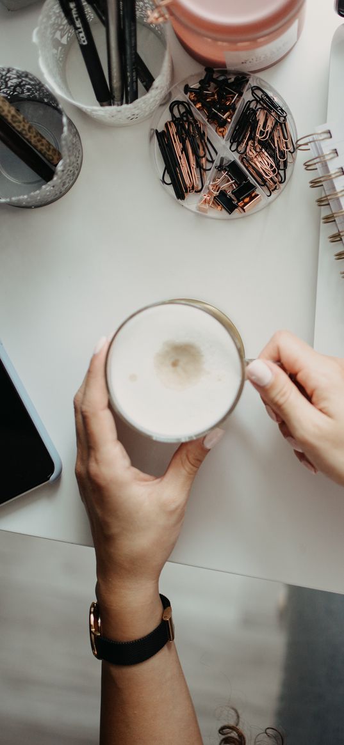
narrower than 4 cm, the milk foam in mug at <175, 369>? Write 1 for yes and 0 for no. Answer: 0
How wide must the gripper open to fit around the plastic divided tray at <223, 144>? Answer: 10.2 cm.
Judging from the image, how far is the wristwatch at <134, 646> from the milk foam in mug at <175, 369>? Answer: 20.4 cm.
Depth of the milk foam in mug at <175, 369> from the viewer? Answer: 47.6 cm.
